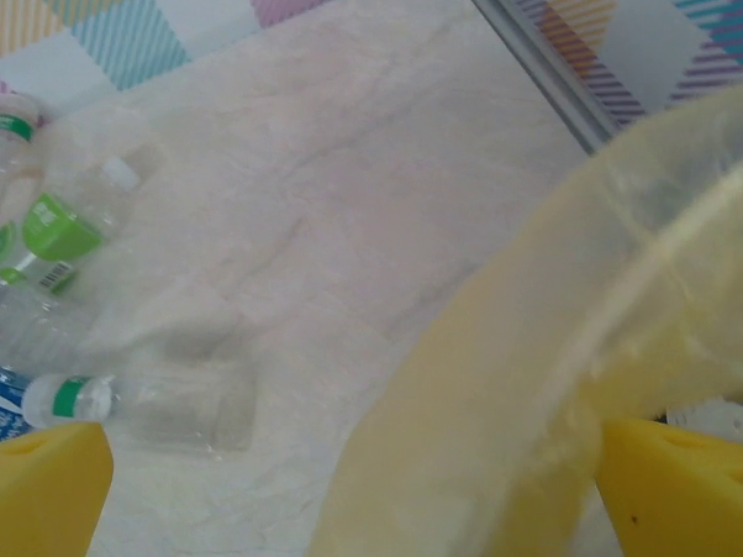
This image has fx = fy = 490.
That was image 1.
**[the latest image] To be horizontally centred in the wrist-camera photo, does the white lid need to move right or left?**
Right.

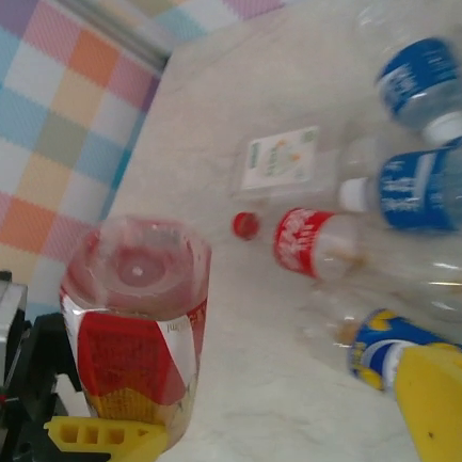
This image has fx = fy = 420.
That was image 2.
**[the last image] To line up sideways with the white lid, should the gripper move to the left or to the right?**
Right.

